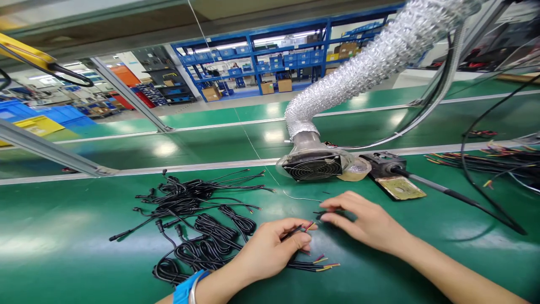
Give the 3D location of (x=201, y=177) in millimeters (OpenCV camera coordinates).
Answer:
(-235, 98, 438)

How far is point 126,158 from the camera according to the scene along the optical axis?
709 mm

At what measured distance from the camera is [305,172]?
1.045ft

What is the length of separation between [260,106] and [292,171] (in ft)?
15.491

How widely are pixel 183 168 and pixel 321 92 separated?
517mm

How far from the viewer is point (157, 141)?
830mm

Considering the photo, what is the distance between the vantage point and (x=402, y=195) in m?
0.301

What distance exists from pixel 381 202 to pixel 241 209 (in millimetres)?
330

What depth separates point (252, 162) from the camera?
476 mm

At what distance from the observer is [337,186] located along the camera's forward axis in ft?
1.178

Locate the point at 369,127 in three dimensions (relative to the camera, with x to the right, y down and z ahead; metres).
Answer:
(0.823, -0.306, 1.126)

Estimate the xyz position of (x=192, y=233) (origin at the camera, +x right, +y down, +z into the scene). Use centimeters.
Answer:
(-19.1, 24.7, 31.6)

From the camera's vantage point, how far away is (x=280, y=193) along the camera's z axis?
358 millimetres

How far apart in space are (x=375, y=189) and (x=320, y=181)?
0.129 m

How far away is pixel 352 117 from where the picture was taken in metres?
1.087

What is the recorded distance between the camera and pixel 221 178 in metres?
0.427
